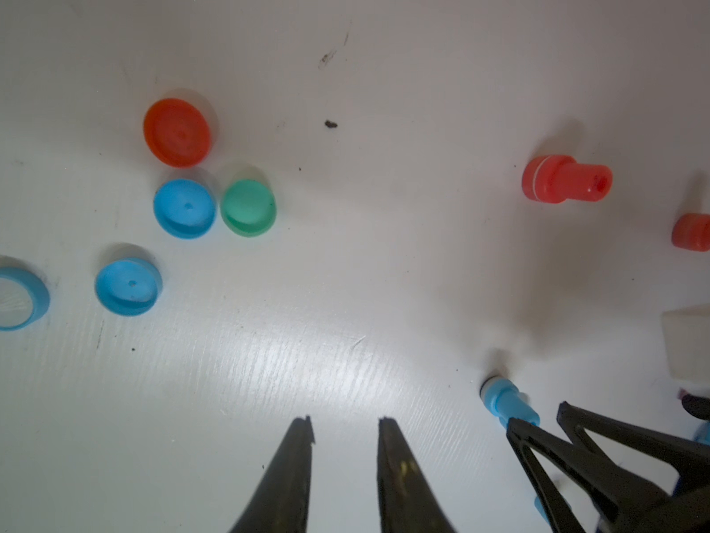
The distance from the camera to the surface at [322, 134] comes out to 15.0 cm.
From the look of it, the surface at [483, 284] is 20.3 cm from the camera.
The surface at [344, 183] appears at a camera distance of 15.9 cm.
The distance from the camera to the surface at [293, 37] comes out to 13.5 cm.
distance from the surface at [639, 208] to the surface at [467, 501] is roughly 25.7 cm
Measured from the camera, the surface at [280, 113] is 14.2 cm away.
From the surface at [322, 134] to the surface at [344, 183] it is 2.5 cm.
Between the surface at [467, 501] and the surface at [639, 208], the one more in the foreground is the surface at [639, 208].
